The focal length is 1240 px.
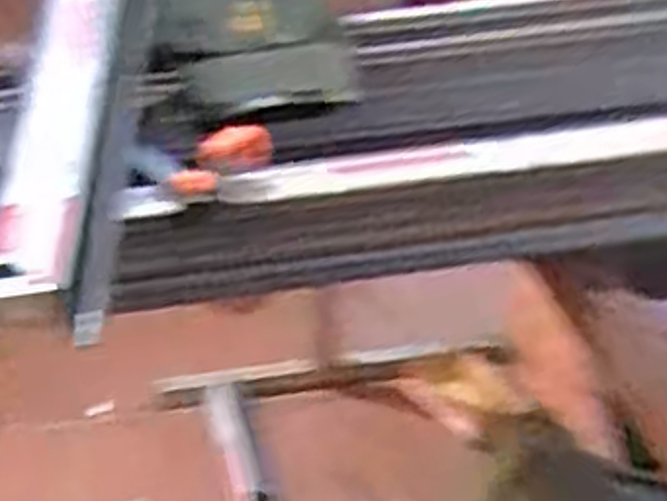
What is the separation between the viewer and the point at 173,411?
183.3 centimetres

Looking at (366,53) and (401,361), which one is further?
(401,361)

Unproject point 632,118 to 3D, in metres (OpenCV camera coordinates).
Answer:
(0.251, -0.111, 1.089)

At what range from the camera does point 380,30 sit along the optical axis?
1191mm

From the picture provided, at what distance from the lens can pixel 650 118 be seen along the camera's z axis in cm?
108.1

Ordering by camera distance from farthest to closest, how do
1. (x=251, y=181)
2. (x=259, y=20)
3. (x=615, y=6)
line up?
(x=615, y=6)
(x=259, y=20)
(x=251, y=181)

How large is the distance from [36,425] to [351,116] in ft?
3.103

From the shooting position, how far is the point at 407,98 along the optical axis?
3.771ft

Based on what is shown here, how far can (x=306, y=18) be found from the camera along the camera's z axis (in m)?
1.143

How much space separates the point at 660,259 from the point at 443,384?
0.422 meters

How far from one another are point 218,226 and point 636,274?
1.335 metres

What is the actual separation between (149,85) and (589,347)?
1349mm

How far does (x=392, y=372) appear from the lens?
2231 millimetres

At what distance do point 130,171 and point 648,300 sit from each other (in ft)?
4.595

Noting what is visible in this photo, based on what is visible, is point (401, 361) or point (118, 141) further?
point (401, 361)

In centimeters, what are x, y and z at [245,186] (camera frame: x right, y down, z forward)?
(-6.9, -5.0, 97.1)

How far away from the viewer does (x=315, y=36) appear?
3.697 feet

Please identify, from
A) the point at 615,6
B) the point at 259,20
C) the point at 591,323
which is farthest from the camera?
the point at 591,323

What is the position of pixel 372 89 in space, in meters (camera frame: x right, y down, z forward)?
(0.035, -0.149, 1.159)

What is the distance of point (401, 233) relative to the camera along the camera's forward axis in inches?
39.87

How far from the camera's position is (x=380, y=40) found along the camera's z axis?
1.175 meters

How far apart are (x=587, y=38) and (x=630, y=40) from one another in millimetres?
40

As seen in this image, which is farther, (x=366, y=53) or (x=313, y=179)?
(x=366, y=53)
